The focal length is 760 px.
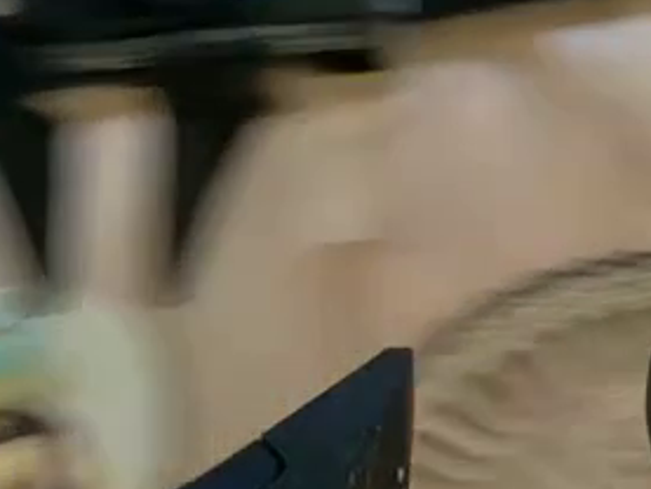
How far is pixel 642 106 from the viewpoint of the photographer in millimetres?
416

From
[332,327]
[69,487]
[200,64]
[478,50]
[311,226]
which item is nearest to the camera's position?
[200,64]

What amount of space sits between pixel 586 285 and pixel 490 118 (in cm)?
14.0

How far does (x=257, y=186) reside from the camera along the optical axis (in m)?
0.453

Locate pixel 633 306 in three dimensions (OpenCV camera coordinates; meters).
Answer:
(0.139, 0.028, 0.327)

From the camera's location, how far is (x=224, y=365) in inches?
14.63

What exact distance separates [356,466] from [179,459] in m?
0.287

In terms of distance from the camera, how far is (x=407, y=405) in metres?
0.094

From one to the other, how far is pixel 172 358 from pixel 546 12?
0.328 metres

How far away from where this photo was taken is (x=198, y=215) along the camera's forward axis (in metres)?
0.244

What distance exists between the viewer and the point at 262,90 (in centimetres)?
25.4

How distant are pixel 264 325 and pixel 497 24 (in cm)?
26.7

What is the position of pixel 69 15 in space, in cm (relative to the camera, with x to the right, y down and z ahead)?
(-7.5, -6.9, 24.6)

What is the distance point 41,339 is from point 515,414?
0.715 feet

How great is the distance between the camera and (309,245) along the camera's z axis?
1.348 ft

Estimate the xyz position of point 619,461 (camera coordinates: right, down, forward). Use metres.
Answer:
(0.115, 0.086, 0.283)

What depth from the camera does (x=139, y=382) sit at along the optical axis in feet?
1.203

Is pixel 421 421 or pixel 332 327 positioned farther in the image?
pixel 332 327

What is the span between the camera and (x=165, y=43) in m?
0.240

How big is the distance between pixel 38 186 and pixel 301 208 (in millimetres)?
192

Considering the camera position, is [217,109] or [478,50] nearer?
[217,109]

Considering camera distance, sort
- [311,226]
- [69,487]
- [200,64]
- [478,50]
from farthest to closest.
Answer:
[478,50] → [311,226] → [69,487] → [200,64]
